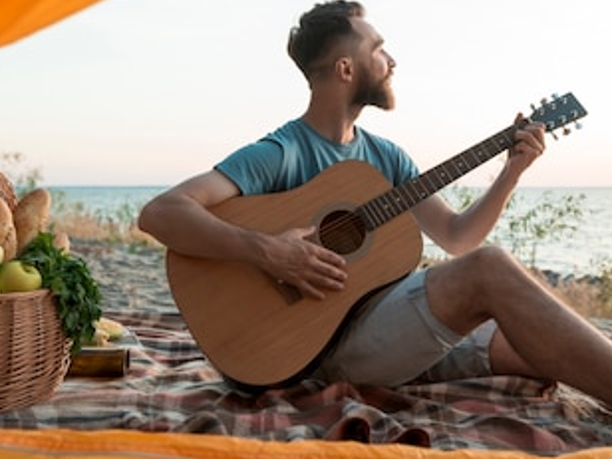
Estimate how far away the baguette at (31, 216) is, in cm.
264.6
